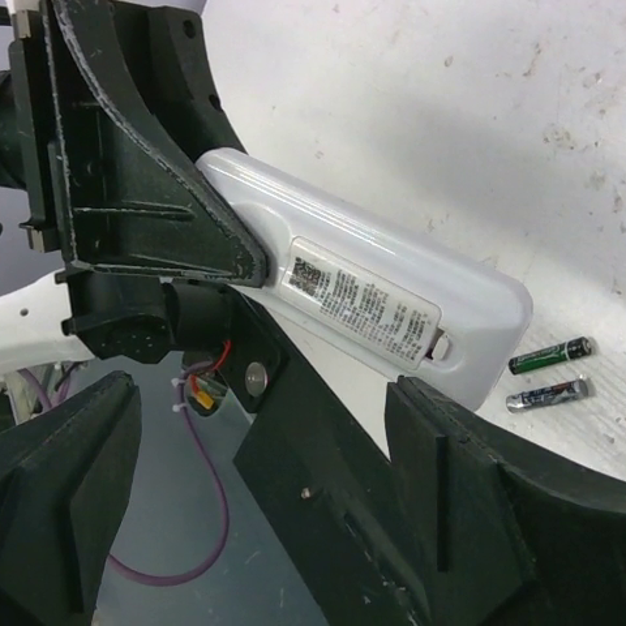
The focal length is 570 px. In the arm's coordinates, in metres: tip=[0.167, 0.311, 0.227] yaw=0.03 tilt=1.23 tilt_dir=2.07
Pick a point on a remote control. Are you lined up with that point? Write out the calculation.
Remote control: pixel (376, 303)
Spot straight below the gripper: (606, 382)
Gap right in the image ≈ 0.000 m
Gap up in the image ≈ 0.025 m
Image right, in the arm's axes = (cos(yaw), sin(yaw)) = (cos(0.03), sin(0.03)) = (1.000, 0.030)
Image up, in the arm's axes = (-sin(yaw), cos(yaw)) = (-0.030, 1.000)
Move = gap right × image right + gap up × image up = 0.000 × (1.000, 0.030) + 0.025 × (-0.030, 1.000) = (-0.001, 0.025) m
Goal = tip + move = (0.167, 0.311) + (-0.001, 0.025) = (0.166, 0.336) m
Distance to move = √((-0.001)² + 0.025²) = 0.025 m
Lined up (within 0.02 m)? 0.025 ≥ 0.02, so no
